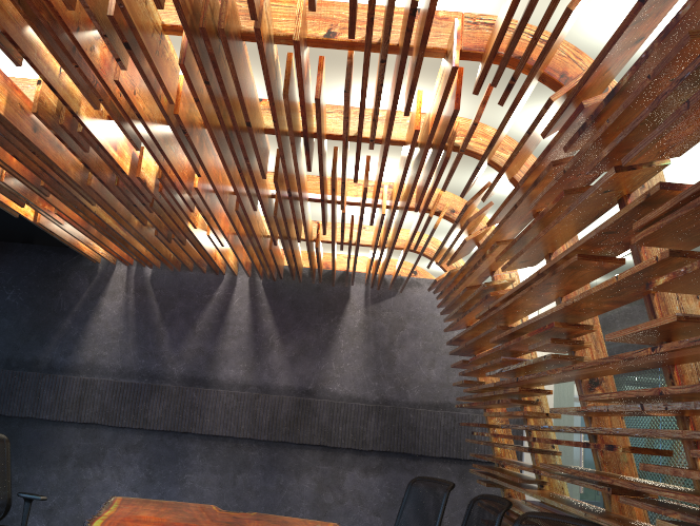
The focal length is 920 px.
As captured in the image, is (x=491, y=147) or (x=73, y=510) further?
(x=73, y=510)

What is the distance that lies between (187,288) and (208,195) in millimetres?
3632

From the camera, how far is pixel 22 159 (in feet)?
18.6

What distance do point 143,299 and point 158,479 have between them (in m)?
1.81

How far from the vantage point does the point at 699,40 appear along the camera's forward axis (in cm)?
248

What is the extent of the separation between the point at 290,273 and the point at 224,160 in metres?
4.88

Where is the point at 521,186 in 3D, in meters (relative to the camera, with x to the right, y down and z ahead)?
(0.85, -0.38, 4.57)

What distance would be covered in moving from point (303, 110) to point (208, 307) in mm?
6009

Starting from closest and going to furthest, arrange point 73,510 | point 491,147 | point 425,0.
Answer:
point 425,0 → point 491,147 → point 73,510

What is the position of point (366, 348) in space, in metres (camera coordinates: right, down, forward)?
(0.17, 0.88, 9.93)

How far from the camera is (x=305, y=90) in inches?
160

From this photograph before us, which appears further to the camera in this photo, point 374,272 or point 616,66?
point 374,272

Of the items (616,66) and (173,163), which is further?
(173,163)

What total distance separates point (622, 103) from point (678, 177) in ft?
11.0

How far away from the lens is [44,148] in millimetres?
5415

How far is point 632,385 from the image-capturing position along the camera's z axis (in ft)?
23.7

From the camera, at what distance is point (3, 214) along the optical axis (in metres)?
8.22

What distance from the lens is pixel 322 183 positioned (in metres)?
5.57

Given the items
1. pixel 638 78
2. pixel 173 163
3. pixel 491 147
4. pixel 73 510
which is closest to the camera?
pixel 638 78

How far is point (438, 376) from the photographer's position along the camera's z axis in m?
9.89

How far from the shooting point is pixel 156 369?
9852mm

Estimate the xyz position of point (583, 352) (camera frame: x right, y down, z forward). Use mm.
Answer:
(1229, 461, 4990)

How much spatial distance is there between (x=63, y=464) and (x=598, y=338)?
6507 mm
